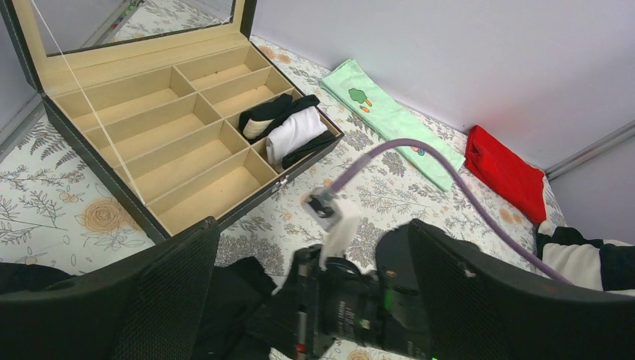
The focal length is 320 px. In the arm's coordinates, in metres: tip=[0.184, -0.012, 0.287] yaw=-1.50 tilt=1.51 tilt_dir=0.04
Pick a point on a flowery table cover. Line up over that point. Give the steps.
Flowery table cover: pixel (69, 230)
Going straight down, the gripper lands at: (216, 336)
Gap right in the picture ≈ -0.177 m
Gap up in the picture ≈ 0.091 m
Picture right, in the arm's axes = (cos(yaw), sin(yaw)) = (cos(-1.50), sin(-1.50)) = (0.071, -0.997)
Picture up, in the arm's axes = (-sin(yaw), cos(yaw)) = (0.997, 0.071)
Move = gap right · picture right + gap up · picture up = -0.177 · (0.071, -0.997) + 0.091 · (0.997, 0.071) = (0.078, 0.183) m
Goal = tip + move = (0.184, -0.012) + (0.078, 0.183) = (0.262, 0.171) m
Distance to move = √(0.078² + 0.183²) = 0.199 m
Lined up before moving (within 0.02 m)? 0.199 ≥ 0.02, so no
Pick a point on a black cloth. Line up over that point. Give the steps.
Black cloth: pixel (320, 142)
Going straight down, the gripper lands at: (216, 336)
Gap right in the picture ≈ 0.101 m
Gap up in the picture ≈ 0.281 m
Picture right, in the arm's axes = (cos(yaw), sin(yaw)) = (cos(-1.50), sin(-1.50)) = (0.071, -0.997)
Picture up, in the arm's axes = (-sin(yaw), cos(yaw)) = (0.997, 0.071)
Move = gap right · picture right + gap up · picture up = 0.101 · (0.071, -0.997) + 0.281 · (0.997, 0.071) = (0.287, -0.081) m
Goal = tip + move = (0.184, -0.012) + (0.287, -0.081) = (0.471, -0.093) m
Distance to move = √(0.287² + (-0.081)²) = 0.298 m
Lined up before moving (within 0.02 m)? 0.298 ≥ 0.02, so no
